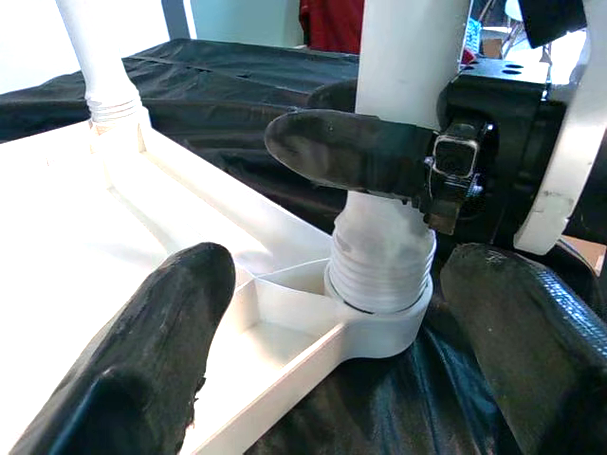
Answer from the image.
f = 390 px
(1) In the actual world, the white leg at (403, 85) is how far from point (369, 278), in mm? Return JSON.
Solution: {"result_mm": 79}
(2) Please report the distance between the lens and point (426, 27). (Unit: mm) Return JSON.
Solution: {"result_mm": 115}
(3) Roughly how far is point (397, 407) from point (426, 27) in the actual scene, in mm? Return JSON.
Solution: {"result_mm": 143}
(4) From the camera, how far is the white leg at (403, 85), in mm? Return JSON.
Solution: {"result_mm": 123}
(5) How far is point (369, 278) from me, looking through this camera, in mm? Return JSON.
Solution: {"result_mm": 163}
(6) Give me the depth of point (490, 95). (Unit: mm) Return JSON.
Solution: {"result_mm": 106}
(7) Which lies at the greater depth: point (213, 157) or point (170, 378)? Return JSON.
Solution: {"result": "point (213, 157)"}
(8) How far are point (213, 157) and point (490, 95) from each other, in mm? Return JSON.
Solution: {"result_mm": 254}
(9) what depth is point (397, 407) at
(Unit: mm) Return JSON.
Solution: {"result_mm": 160}
